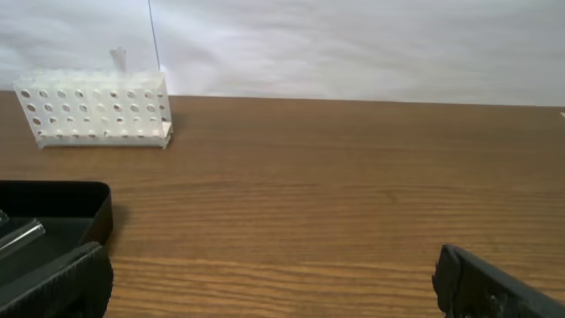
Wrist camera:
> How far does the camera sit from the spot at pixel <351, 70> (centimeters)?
From where the picture was taken, the spot at pixel <351, 70> is about 59.9 cm away.
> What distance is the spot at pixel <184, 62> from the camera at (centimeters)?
The distance between the lens and the spot at pixel <184, 62> is 58.8 cm.
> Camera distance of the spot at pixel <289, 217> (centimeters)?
Along the camera's viewing axis, the spot at pixel <289, 217> is 35.7 cm out.
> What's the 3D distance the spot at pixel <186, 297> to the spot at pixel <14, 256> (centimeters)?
Between the spot at pixel <186, 297> and the spot at pixel <14, 256>, the distance is 16.7 cm.
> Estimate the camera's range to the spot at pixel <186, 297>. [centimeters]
The range from the camera to the spot at pixel <186, 297> is 27.0 cm.
